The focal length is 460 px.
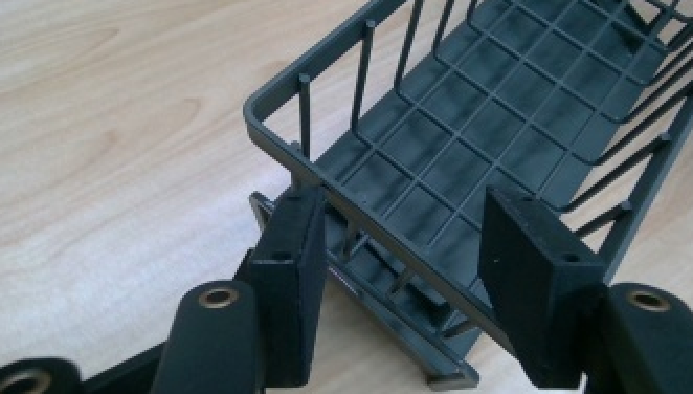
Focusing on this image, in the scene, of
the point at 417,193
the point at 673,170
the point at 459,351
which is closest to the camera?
the point at 459,351

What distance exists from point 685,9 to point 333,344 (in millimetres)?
315

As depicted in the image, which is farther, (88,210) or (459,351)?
(88,210)

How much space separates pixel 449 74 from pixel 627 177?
10.8 centimetres

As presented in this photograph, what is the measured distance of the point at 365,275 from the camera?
0.183 meters

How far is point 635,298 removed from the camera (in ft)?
0.220

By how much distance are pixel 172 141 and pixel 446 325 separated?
152mm

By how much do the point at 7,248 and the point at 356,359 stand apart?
15.4 centimetres

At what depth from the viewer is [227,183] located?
21.4 centimetres

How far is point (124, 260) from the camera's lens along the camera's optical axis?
0.196m

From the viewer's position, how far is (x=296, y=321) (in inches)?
2.95

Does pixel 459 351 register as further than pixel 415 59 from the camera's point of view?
No

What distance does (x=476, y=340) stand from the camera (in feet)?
0.583

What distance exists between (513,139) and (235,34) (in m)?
0.158

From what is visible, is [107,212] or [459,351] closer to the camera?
[459,351]

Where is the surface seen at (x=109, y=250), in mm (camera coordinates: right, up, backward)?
(-101, -23, -197)

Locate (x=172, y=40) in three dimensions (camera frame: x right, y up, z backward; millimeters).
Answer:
(-93, 84, -246)

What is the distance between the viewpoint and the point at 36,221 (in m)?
0.201

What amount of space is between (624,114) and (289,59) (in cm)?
18.0

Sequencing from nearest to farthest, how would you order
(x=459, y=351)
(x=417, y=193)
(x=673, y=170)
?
(x=459, y=351), (x=417, y=193), (x=673, y=170)

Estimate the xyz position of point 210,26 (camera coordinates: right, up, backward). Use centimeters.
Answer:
(-7.5, 9.4, -25.2)

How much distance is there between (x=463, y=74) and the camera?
227mm

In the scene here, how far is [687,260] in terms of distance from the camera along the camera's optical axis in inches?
8.57
